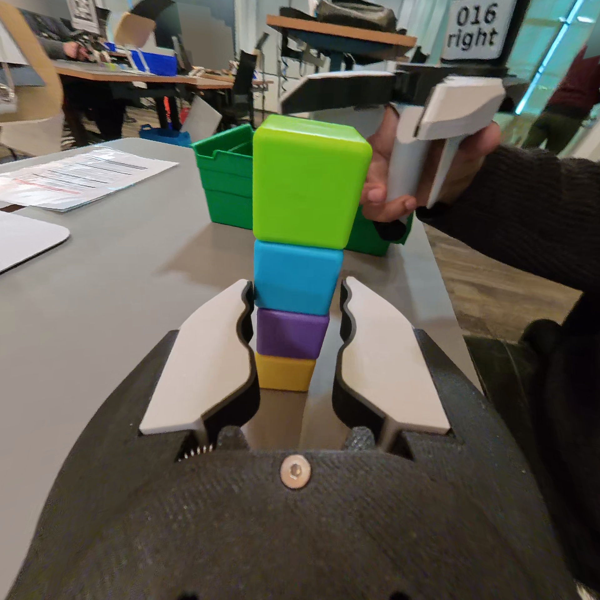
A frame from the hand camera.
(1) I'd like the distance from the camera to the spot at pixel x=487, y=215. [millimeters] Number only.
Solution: 257
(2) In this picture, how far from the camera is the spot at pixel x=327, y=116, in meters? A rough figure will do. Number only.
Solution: 0.17
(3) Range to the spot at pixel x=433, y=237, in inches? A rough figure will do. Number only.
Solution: 84
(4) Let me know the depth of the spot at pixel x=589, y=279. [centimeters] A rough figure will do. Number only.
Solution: 26
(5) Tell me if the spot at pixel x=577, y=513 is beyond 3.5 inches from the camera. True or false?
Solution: true
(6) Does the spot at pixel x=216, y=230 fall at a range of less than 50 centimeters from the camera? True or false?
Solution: true
